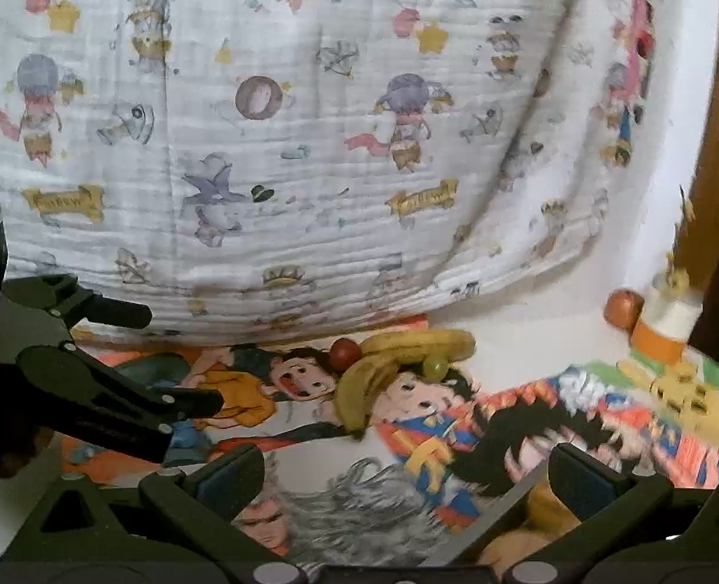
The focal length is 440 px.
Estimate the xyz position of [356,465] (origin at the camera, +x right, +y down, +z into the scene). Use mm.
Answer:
(-4, 123, 299)

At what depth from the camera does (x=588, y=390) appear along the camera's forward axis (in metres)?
0.413

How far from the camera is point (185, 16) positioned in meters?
0.262

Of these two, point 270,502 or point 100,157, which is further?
point 100,157

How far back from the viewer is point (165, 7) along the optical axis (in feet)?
0.831

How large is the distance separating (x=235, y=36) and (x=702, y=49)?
0.643m

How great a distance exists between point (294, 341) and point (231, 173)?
0.577ft

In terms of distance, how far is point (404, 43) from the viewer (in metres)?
0.325

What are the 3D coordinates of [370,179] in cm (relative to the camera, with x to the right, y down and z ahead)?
(0.8, -9.6, 36.9)

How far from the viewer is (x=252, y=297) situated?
0.372 meters

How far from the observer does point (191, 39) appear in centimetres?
27.2

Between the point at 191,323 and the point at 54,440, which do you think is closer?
the point at 54,440

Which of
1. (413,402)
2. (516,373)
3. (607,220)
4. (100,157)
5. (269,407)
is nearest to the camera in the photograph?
(100,157)

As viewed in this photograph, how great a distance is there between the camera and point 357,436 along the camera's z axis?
326 mm

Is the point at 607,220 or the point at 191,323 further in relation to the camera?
the point at 607,220

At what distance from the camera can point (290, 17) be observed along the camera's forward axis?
28.6cm

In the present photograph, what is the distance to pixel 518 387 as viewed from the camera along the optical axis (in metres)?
0.413

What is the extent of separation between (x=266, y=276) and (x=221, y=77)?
0.552 feet

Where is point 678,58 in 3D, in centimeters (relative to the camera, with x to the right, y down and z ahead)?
(46.7, -38.1, 47.4)

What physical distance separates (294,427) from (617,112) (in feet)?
1.653

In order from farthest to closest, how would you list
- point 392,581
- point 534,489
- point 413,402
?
1. point 413,402
2. point 534,489
3. point 392,581

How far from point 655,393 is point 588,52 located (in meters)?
0.408

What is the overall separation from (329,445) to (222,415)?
9.1 cm
